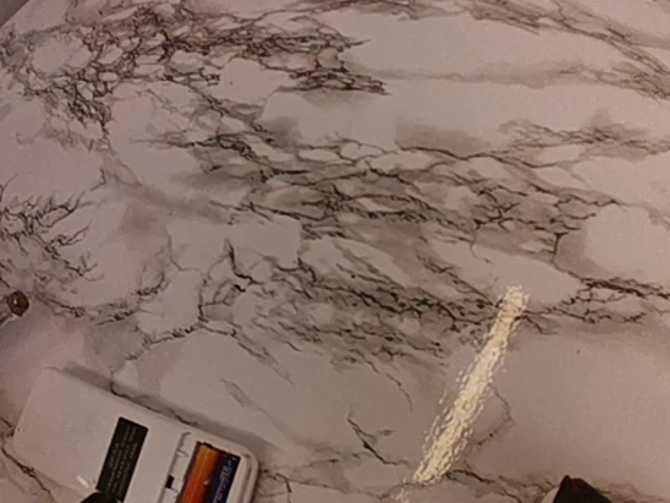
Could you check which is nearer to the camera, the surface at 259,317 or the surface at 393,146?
The surface at 259,317
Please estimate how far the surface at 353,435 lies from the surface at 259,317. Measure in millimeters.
74 millimeters
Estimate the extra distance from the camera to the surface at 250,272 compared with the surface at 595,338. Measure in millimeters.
49 millimeters
